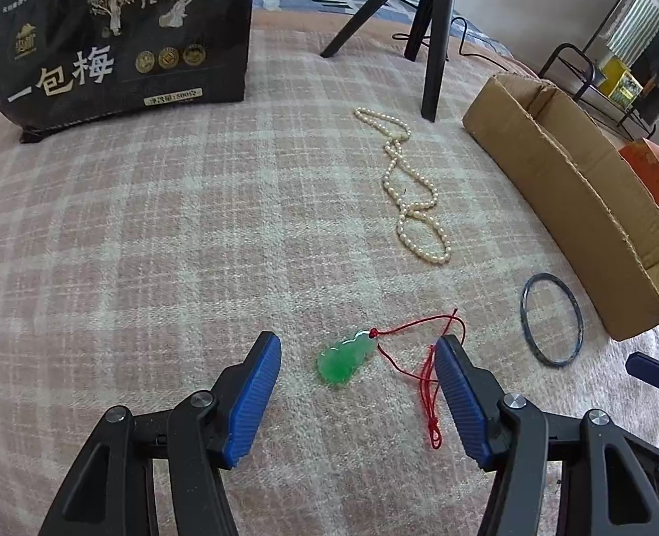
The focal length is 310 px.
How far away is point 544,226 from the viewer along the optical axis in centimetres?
21.3

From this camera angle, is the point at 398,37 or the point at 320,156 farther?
the point at 398,37

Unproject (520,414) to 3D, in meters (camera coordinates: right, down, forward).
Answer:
(0.050, 0.040, 0.064)

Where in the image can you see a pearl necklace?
(411, 199)

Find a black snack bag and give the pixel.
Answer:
(124, 38)

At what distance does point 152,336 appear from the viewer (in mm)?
128

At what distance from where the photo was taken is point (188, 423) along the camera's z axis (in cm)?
6.7

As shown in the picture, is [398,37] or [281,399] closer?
[281,399]

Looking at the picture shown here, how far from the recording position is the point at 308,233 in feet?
0.551

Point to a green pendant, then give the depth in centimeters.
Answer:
(344,359), 14.1 centimeters

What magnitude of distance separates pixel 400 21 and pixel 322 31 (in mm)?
240

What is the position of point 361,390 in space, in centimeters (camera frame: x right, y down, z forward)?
(1.4, 5.7, 13.6)

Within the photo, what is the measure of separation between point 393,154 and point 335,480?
0.205 meters

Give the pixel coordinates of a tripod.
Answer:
(429,18)

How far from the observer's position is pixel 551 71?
4.638 feet

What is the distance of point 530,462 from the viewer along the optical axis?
49mm

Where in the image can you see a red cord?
[427,367]

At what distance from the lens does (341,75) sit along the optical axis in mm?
251

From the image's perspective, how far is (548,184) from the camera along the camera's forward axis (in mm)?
191

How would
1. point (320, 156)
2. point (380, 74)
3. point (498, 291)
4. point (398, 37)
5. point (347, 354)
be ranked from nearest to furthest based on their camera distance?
point (347, 354) < point (498, 291) < point (320, 156) < point (380, 74) < point (398, 37)

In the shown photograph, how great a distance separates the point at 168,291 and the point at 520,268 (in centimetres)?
21.8

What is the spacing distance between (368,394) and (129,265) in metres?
0.138
